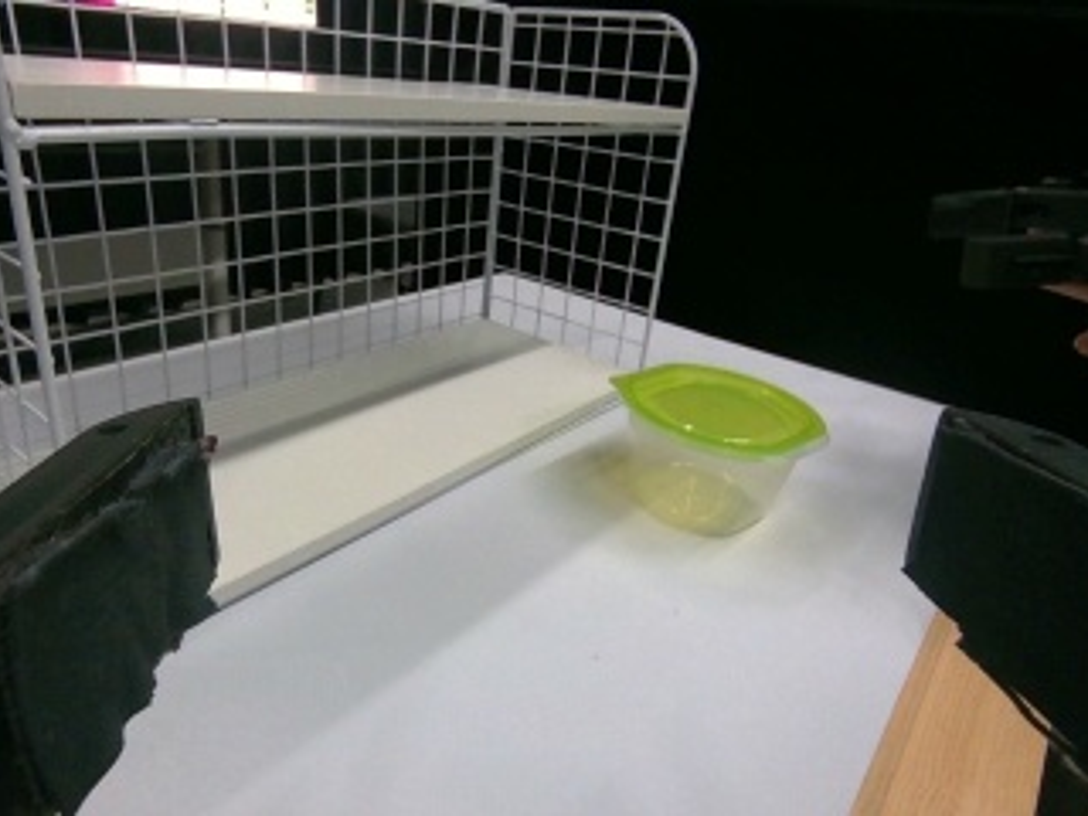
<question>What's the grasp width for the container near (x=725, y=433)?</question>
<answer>99 mm</answer>
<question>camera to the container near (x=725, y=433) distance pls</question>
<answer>366 mm</answer>
